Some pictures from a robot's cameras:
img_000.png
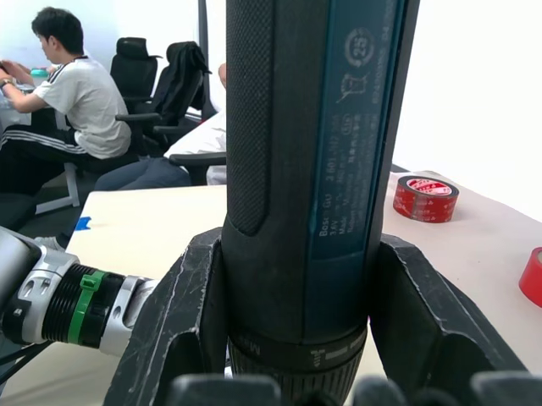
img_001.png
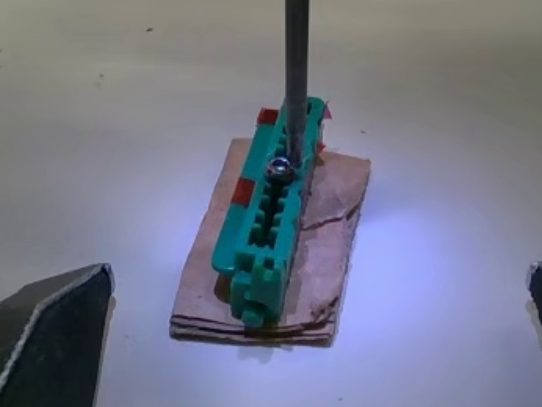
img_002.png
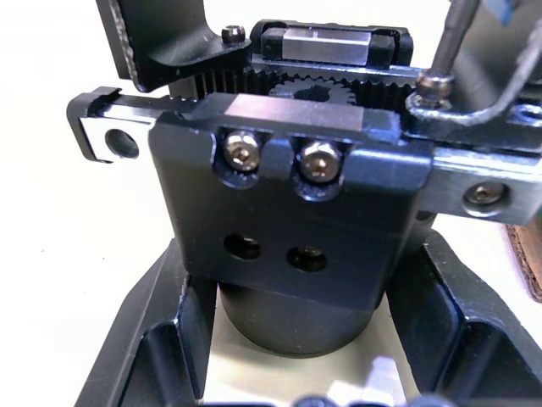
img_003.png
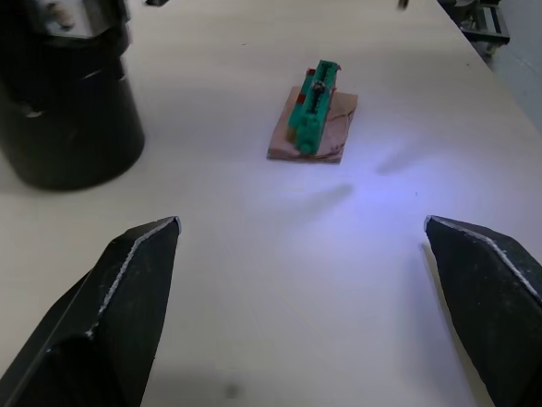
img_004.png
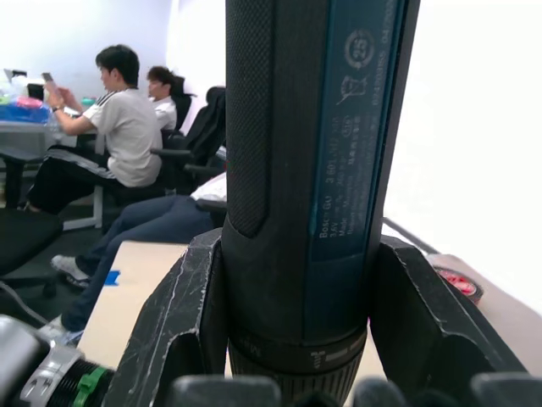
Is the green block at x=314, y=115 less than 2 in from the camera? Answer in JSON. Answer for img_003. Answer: {"estimate": false}
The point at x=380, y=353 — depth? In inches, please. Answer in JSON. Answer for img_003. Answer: {"estimate_in": 3.4}
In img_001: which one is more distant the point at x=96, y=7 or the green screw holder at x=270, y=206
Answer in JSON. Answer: {"estimate": "point at x=96, y=7"}
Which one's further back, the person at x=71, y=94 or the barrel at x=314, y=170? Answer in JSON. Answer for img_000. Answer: {"estimate": "person"}
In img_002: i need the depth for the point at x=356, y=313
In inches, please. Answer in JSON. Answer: {"estimate_in": 3.3}
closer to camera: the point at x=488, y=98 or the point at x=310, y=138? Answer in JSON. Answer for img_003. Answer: {"estimate": "point at x=310, y=138"}
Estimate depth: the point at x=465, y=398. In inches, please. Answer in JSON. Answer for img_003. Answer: {"estimate_in": 3.1}
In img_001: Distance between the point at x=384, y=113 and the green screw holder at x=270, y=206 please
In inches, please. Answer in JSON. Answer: {"estimate_in": 2.1}
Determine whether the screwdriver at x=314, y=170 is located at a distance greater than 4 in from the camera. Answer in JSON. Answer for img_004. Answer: {"estimate": false}
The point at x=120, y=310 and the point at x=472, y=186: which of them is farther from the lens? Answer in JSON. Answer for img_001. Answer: {"estimate": "point at x=472, y=186"}
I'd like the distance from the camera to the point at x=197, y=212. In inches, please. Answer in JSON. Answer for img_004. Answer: {"estimate_in": 48.2}
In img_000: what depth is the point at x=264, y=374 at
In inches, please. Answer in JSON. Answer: {"estimate_in": 3.0}
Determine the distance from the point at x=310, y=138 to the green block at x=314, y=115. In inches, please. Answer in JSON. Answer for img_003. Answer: {"estimate_in": 0.3}
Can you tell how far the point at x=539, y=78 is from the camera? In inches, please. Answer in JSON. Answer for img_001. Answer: {"estimate_in": 6.2}
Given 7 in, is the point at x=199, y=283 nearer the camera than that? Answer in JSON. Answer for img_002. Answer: {"estimate": true}
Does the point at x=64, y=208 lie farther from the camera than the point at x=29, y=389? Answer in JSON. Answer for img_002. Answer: {"estimate": true}
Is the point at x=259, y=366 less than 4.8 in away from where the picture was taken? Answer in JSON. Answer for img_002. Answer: {"estimate": true}
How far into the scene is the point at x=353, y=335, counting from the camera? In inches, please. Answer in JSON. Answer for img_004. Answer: {"estimate_in": 3.0}
